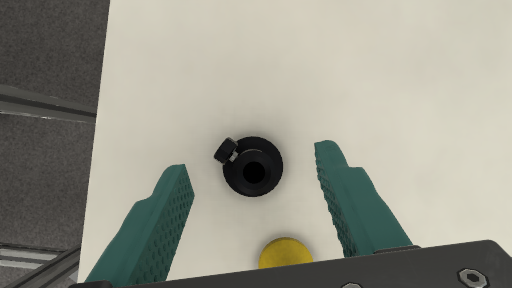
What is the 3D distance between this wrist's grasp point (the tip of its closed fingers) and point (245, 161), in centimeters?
1.9

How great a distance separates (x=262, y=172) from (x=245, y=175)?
0.039ft

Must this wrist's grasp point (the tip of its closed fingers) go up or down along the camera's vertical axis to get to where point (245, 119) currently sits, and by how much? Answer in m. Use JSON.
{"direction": "up", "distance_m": 0.031}

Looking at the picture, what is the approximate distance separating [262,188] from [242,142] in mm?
55

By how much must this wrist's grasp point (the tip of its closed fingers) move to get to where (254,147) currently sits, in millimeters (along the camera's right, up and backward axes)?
(1, 11, -65)

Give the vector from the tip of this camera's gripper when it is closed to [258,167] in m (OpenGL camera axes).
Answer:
(0.004, -0.003, -0.062)

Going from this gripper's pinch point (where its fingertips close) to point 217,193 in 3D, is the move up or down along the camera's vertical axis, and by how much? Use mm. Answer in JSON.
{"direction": "down", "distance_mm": 23}

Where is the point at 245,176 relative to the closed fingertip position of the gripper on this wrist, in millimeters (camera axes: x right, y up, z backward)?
(-4, -7, -35)

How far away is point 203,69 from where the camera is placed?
221mm

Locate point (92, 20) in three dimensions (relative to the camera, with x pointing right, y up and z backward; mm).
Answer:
(-526, 397, -971)

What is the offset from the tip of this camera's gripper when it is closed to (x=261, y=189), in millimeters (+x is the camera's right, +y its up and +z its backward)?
(5, -13, -18)

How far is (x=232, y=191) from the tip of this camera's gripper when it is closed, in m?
0.074

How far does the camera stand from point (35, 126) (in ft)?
3.167

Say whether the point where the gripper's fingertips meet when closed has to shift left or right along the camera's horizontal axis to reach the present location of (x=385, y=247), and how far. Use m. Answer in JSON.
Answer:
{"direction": "right", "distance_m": 0.036}

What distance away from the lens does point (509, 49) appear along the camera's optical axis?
0.227 metres

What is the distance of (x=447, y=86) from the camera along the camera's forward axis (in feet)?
0.740

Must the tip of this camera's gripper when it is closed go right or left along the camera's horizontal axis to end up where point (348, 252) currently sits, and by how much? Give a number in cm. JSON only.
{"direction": "right", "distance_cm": 3.0}

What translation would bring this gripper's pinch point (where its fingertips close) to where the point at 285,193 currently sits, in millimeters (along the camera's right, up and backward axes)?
(24, -23, -70)

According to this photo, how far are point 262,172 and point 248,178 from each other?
0.011 meters

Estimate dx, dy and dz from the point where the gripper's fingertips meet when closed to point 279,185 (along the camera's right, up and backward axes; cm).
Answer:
(1.9, -1.7, -7.0)
